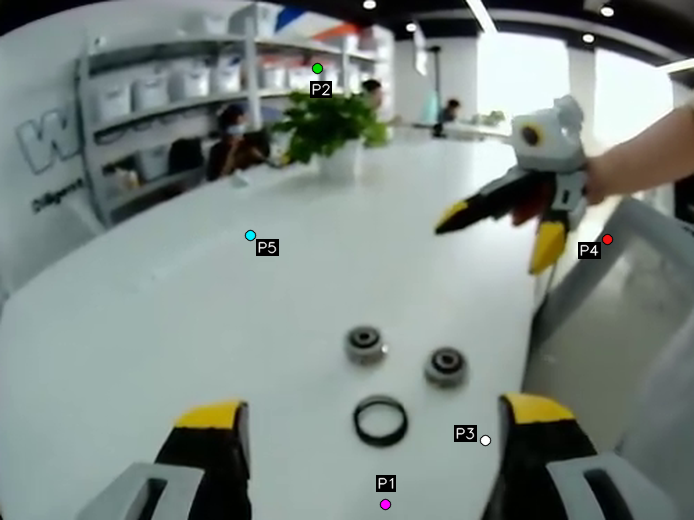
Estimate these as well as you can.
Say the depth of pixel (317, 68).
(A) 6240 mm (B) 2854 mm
B
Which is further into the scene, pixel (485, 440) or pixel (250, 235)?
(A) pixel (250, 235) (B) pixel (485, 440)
A
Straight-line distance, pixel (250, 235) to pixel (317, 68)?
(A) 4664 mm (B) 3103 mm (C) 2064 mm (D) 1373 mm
B
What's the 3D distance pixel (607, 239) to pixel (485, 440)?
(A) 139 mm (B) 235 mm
B
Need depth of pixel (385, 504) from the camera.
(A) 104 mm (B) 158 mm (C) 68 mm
B
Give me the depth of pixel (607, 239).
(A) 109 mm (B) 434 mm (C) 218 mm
C
